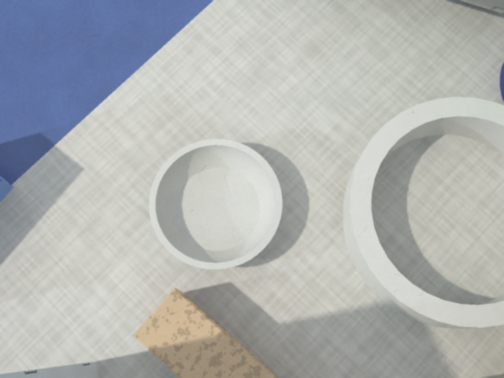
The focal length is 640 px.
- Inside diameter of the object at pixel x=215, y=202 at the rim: 4.9 centimeters
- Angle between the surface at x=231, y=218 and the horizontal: 0°
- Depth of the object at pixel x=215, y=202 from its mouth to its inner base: 1.3 centimeters
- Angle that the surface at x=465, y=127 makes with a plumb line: 0°
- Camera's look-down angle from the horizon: 77°
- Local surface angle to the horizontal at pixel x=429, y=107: 0°
